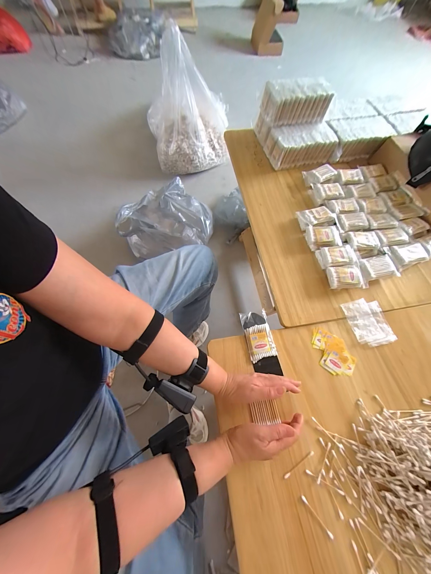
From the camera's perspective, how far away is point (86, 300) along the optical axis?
24.5cm

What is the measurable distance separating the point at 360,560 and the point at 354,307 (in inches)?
17.70

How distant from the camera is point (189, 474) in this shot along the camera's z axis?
0.296m

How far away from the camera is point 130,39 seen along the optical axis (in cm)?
178.4

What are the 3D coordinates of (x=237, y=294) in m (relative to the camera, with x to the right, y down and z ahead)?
(0.110, 0.039, 1.028)

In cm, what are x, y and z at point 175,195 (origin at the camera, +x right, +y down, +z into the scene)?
(-21.0, -48.7, 108.0)

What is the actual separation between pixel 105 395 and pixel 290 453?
0.403 m

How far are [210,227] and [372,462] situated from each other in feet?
3.460

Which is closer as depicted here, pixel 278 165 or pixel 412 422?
pixel 412 422

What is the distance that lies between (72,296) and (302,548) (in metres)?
0.546

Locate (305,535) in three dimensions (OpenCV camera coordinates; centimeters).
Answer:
(15.6, 42.8, 35.0)

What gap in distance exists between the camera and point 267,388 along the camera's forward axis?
36.4 cm

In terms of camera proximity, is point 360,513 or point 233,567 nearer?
point 360,513

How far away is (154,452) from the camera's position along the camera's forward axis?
0.339 m

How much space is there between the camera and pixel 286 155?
67.5 centimetres

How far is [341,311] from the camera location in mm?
503

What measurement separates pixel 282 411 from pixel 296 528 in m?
0.175

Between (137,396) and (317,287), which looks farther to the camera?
(137,396)

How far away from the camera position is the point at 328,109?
68.4 cm

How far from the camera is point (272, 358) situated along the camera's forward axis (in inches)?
18.24

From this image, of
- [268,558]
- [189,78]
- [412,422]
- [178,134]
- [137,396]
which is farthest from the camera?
[178,134]

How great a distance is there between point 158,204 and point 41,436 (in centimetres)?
109.2

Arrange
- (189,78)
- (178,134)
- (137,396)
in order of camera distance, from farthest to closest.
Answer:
(178,134)
(189,78)
(137,396)
